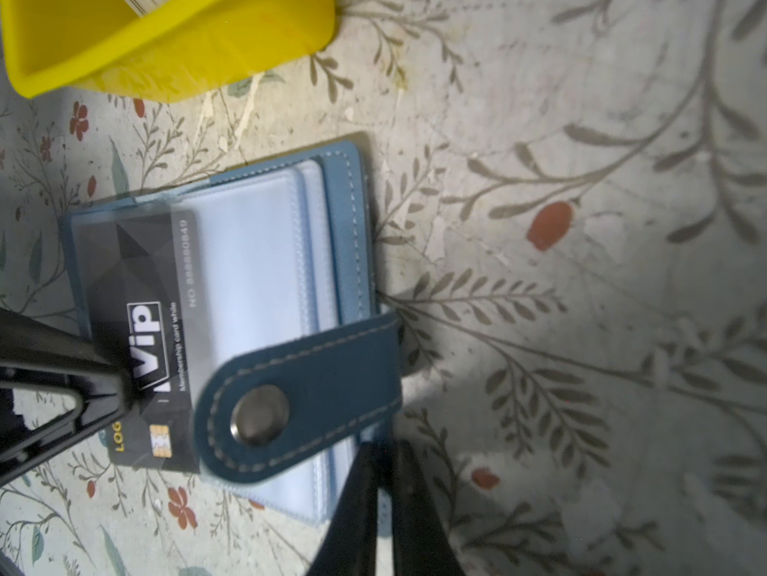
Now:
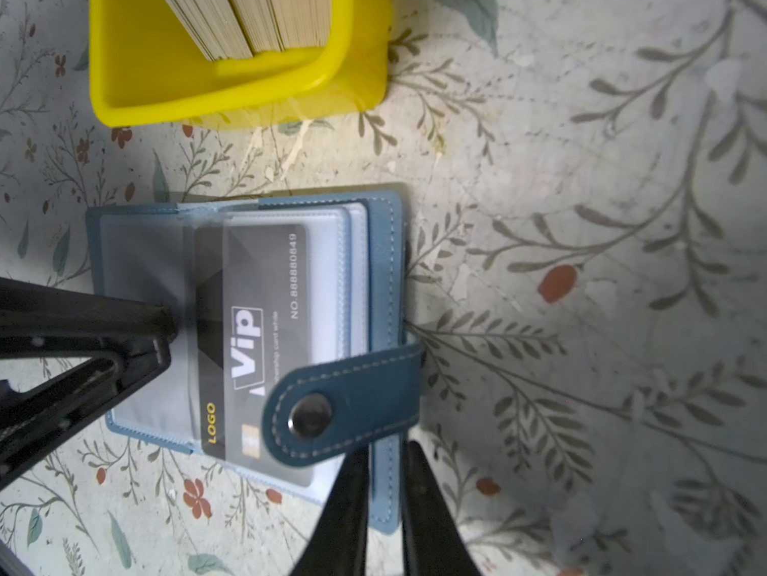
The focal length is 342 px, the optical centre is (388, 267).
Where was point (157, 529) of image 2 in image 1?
[147, 542]
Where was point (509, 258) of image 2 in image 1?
[490, 202]
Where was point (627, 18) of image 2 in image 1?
out of view
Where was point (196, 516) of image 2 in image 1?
[183, 526]
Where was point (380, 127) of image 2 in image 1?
[333, 69]
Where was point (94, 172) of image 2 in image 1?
[57, 170]
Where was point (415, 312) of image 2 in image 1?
[388, 280]
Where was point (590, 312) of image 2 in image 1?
[592, 256]
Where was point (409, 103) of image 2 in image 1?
[362, 36]
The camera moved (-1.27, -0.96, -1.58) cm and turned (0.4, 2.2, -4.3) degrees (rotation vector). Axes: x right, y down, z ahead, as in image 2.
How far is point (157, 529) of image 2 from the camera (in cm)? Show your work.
Match in image 1: (147, 542)
Lens distortion: small, but non-square pixels can throw off triangulation
Estimated depth ≈ 17.0 cm
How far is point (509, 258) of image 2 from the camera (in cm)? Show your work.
Match in image 1: (490, 202)
Lens distortion: small
Corrected for the turn = (490, 202) rotated by (-0.4, -2.2, 4.3) degrees = (480, 212)
Parallax in y = 212 − 258 = -46 px
Pixels from centre = 212 − 267 = -55 px
Depth = (focal length × move down − pixels from centre × move ahead) ÷ parallax = (342 × (-0.96) − (-55) × (-1.58)) ÷ (-46) = (-328.32 − 86.9) ÷ (-46) = -415.22 ÷ (-46) = 9.0 cm
